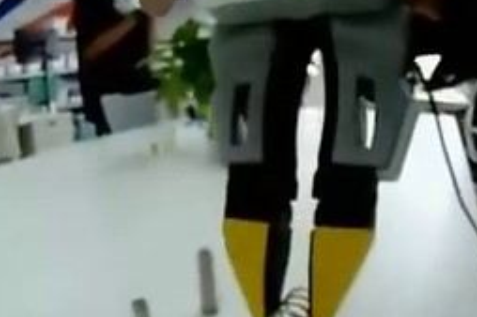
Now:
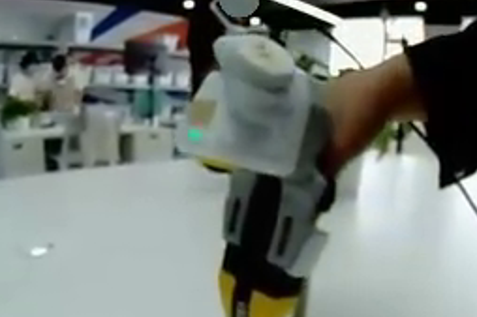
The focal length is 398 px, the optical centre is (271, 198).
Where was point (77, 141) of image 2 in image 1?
out of view
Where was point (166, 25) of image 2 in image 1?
[54, 8]
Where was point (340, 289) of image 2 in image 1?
hidden
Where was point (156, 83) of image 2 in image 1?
[50, 68]
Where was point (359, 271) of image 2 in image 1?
hidden
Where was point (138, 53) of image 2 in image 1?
[27, 41]
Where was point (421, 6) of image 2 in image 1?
out of view
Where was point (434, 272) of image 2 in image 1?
hidden
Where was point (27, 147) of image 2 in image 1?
out of view
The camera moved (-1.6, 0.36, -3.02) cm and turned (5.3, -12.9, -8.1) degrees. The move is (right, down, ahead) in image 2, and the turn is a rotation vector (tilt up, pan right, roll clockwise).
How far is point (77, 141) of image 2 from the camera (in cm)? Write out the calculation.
In image 1: out of view, so can't triangulate
Depth by eye ~ 278.0 cm
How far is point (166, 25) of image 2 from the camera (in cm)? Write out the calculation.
In image 1: (54, 8)
Lens distortion: too large to triangulate
Depth by eye ~ 481.9 cm
